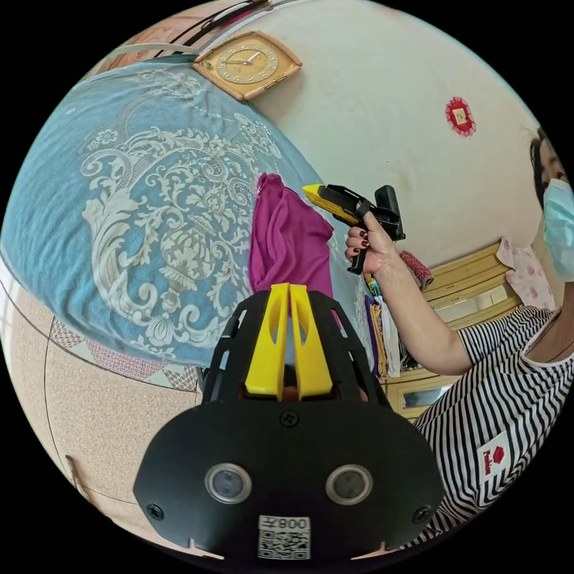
So how far away from us is point (309, 170) in this picture (m)? Around 0.897m.
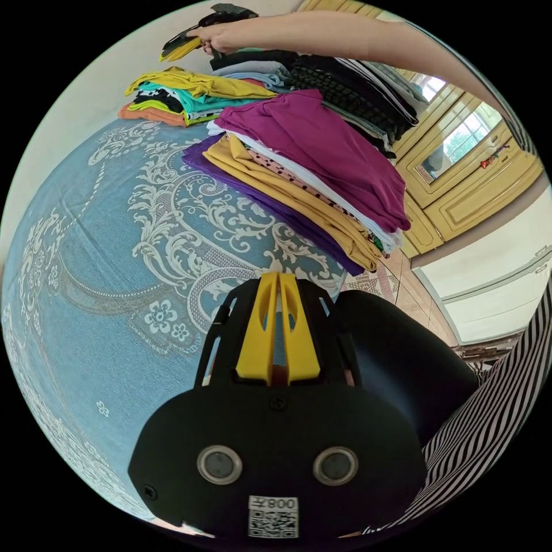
So how far away from us is point (329, 348) in this picture (m)? Around 0.070m.
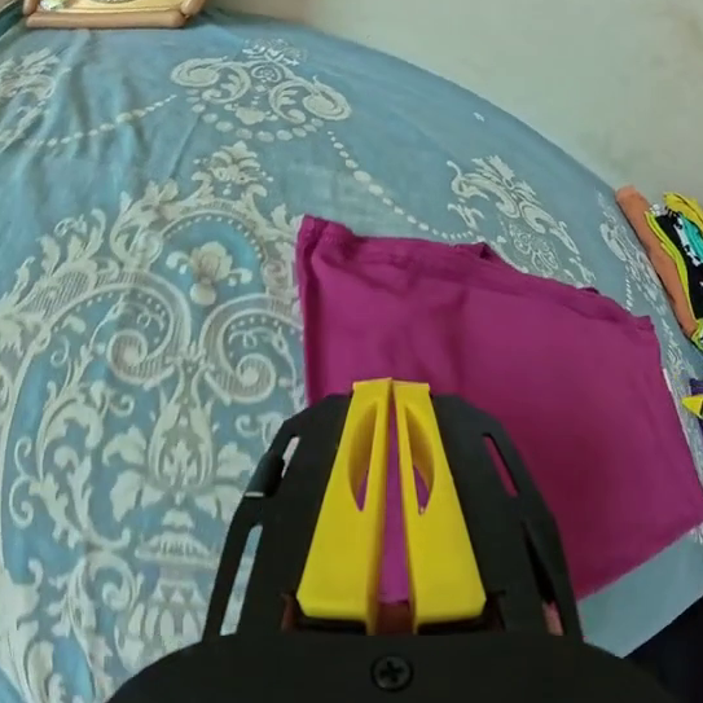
So how far away from us is point (260, 198) in this picture (m)? Around 0.387m.
